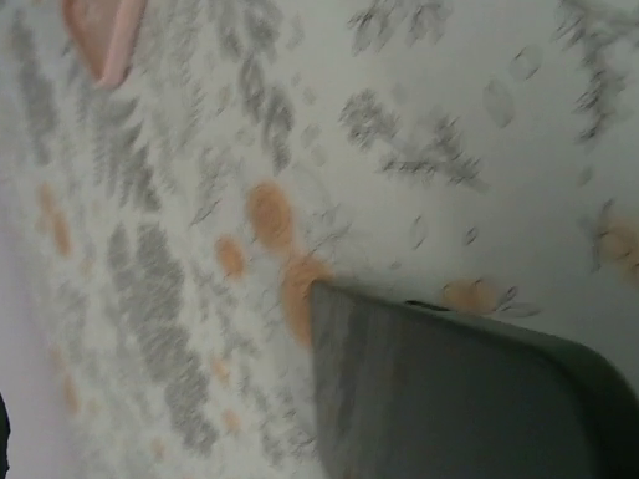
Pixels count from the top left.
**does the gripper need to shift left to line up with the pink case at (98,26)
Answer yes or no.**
Yes.

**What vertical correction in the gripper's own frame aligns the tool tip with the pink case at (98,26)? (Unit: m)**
Up by 0.044 meters.

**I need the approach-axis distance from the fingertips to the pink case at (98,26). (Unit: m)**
0.258 meters.

